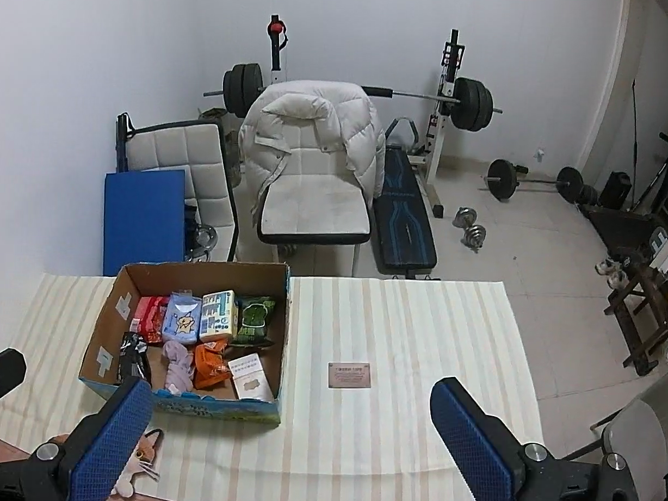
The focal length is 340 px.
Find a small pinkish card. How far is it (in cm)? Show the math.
Pixel: (350, 375)
Edge pixels: (328, 375), (370, 375)
Apparent size = 370 - 328 = 42 px
Physical size ≈ 7.3 cm
Depth = focal length × physical size / apparent size = 340 × 7.3 / 42 = 59.1 cm
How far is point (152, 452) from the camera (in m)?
0.470
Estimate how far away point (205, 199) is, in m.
1.159
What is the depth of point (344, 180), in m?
1.375
